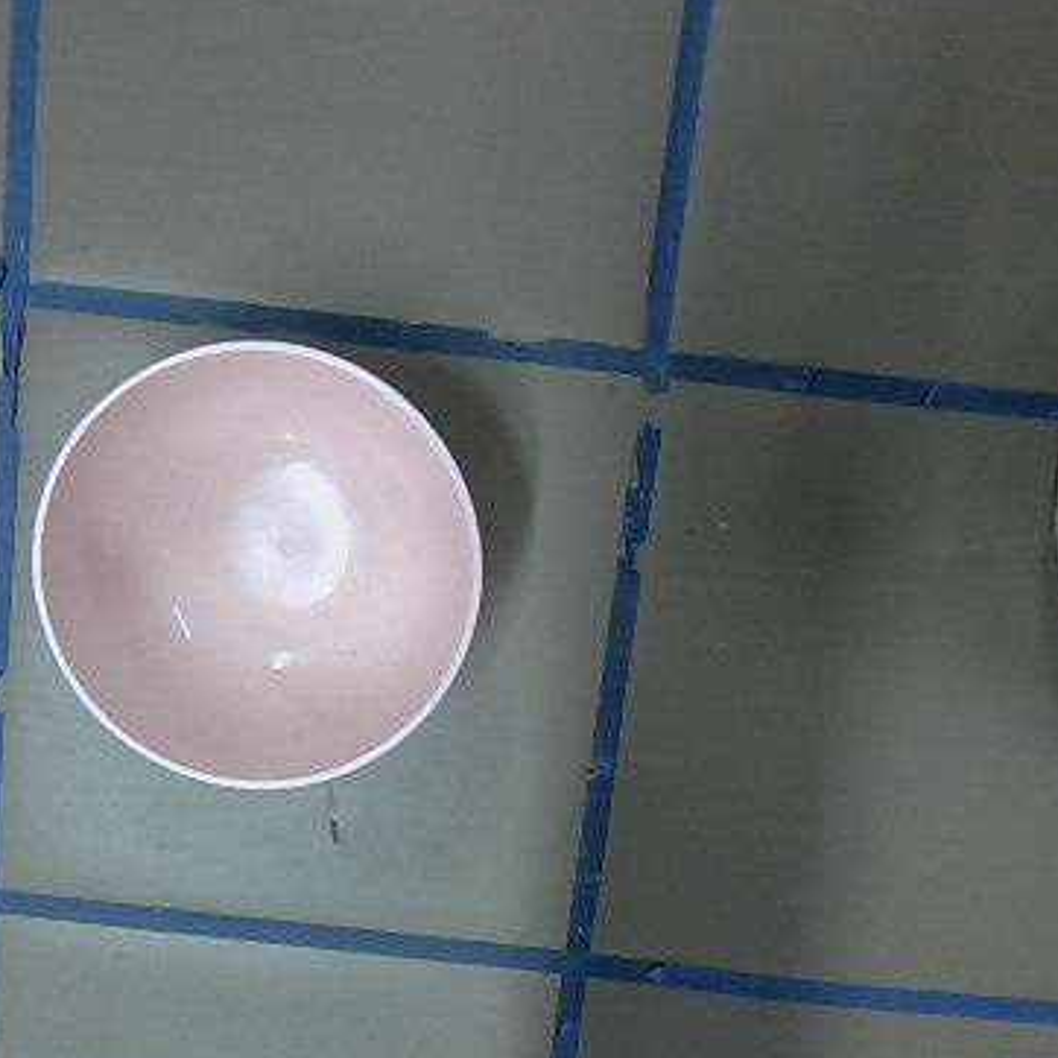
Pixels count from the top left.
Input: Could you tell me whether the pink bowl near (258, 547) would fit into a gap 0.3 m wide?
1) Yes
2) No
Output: 1
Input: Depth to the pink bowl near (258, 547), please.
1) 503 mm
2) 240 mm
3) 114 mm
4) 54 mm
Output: 1
